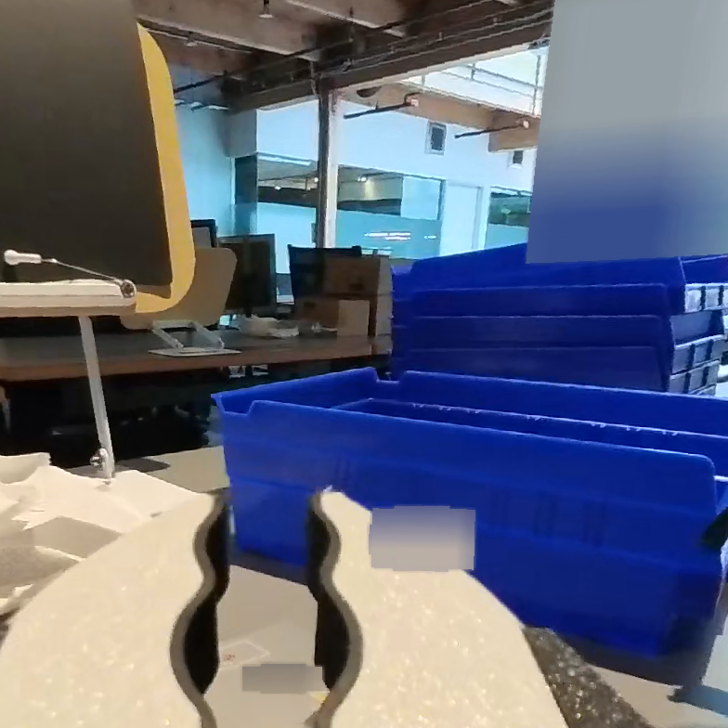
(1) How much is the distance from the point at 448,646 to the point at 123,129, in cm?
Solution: Roughly 64.8 centimeters.
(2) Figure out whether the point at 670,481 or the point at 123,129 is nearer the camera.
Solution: The point at 670,481.
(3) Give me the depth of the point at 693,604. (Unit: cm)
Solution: Roughly 35.0 centimeters.
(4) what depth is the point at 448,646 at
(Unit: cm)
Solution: Roughly 8.6 centimeters.
